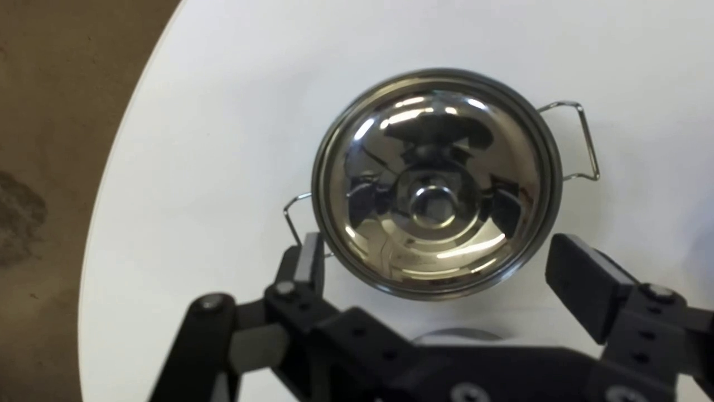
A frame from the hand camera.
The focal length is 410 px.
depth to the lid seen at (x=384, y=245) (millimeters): 173
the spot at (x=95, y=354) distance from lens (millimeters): 271
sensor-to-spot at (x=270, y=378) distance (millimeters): 263
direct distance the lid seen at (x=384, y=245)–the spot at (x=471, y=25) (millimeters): 108
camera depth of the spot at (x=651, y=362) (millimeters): 84
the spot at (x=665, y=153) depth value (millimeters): 197
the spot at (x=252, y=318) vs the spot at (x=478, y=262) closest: spot at (x=252, y=318)
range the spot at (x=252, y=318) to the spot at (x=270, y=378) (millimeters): 175
